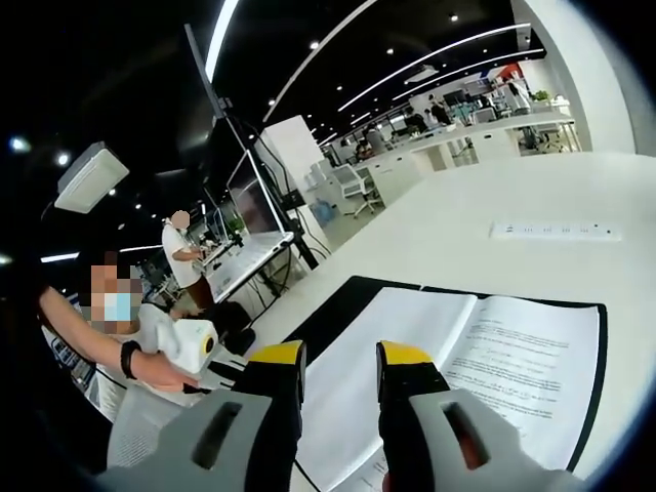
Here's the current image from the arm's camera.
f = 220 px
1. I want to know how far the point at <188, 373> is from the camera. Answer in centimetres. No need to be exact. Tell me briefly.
Looking through the camera, the point at <188, 373> is about 19 centimetres away.
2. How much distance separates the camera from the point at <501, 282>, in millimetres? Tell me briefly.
The point at <501, 282> has a depth from the camera of 243 millimetres.
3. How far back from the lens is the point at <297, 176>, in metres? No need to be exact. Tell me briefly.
From where the picture was taken, the point at <297, 176> is about 4.14 metres away.
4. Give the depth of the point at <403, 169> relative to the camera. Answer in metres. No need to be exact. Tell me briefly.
From the lens, the point at <403, 169> is about 2.41 metres away.
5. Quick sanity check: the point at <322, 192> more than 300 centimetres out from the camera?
yes
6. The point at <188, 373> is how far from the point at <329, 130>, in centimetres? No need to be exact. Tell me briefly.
The distance separating the point at <329, 130> and the point at <188, 373> is roughly 574 centimetres.
